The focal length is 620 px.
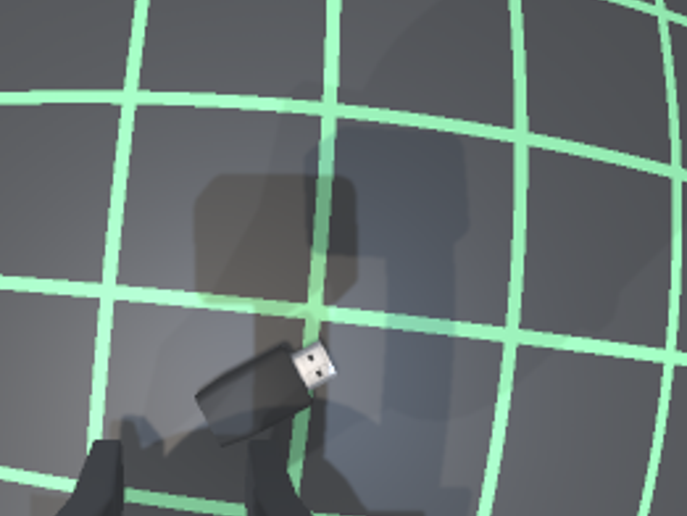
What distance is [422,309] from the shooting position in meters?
0.133

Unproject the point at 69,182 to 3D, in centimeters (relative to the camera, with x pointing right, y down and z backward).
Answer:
(-5.9, -1.8, -12.7)

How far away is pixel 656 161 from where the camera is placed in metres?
0.143

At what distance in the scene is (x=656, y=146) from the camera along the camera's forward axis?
0.144m

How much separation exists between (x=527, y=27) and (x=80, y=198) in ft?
0.371

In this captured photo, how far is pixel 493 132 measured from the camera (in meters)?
0.139

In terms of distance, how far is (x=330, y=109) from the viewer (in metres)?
0.135

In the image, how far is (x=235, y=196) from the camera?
13.1 cm

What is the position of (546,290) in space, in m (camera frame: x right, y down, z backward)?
(0.046, 0.006, -0.136)

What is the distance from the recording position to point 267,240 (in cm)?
13.1

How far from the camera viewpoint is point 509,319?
135mm

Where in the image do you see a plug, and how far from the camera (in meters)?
(264, 393), 0.120 meters
